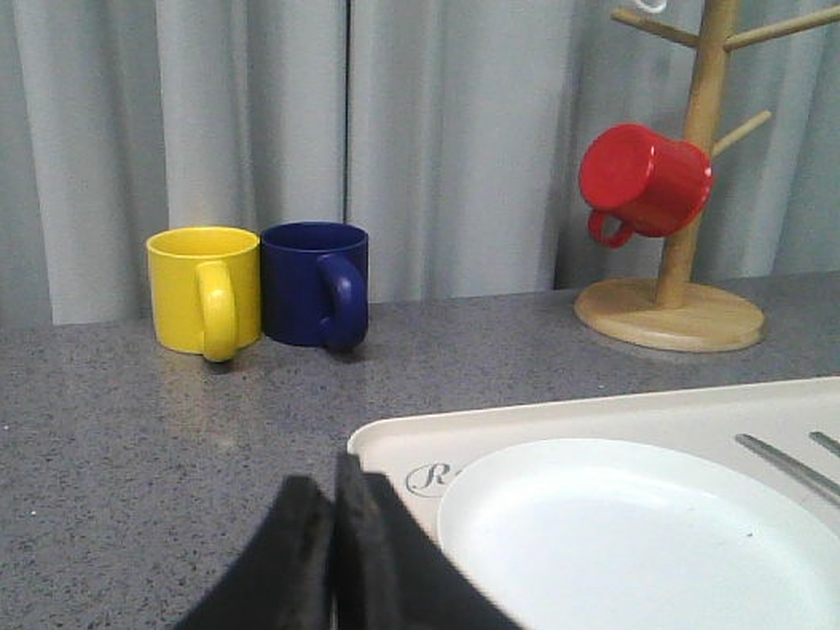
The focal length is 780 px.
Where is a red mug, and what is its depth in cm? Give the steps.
Position in the image: (643, 179)
Edge pixels: (634, 124), (658, 237)
Span in pixels = √((658 − 634)² + (237 − 124)²) = 116 px
True span ≈ 8.8 cm
Distance = focal length × true span ÷ span in pixels = 780 × 8.8 ÷ 116 = 59.2 cm
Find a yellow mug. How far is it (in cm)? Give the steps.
Position in the image: (204, 267)
Edge pixels: (152, 296), (258, 292)
Span in pixels = √((258 − 152)² + (296 − 292)²) = 106 px
True span ≈ 8.4 cm
Distance = focal length × true span ÷ span in pixels = 780 × 8.4 ÷ 106 = 61.8 cm
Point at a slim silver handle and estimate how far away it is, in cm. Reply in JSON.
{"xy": [796, 469], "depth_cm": 45.3}
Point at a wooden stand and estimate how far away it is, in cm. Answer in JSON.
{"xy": [668, 311], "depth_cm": 66.0}
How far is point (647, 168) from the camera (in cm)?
55.2
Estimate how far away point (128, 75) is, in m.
0.637
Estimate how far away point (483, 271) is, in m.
0.730
